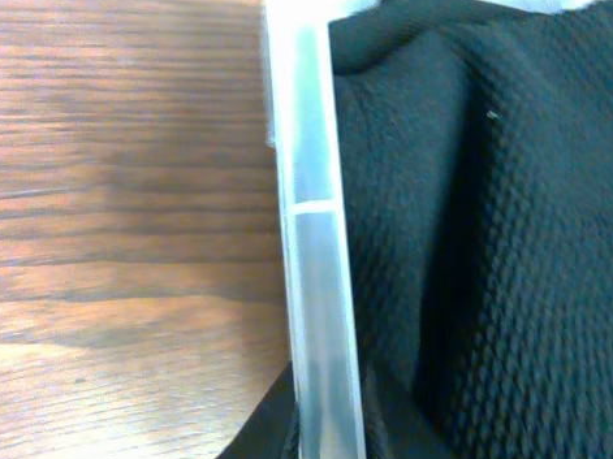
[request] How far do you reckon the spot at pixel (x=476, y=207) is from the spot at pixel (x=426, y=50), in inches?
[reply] About 3.1 in.
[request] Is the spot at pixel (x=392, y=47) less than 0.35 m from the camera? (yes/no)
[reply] yes
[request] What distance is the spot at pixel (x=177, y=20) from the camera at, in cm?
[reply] 21.8 cm or so.
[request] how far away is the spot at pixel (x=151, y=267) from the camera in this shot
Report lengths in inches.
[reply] 7.6 in, roughly.
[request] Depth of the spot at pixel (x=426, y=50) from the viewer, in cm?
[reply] The depth is 19.2 cm.
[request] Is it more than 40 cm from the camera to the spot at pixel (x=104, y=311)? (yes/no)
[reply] no
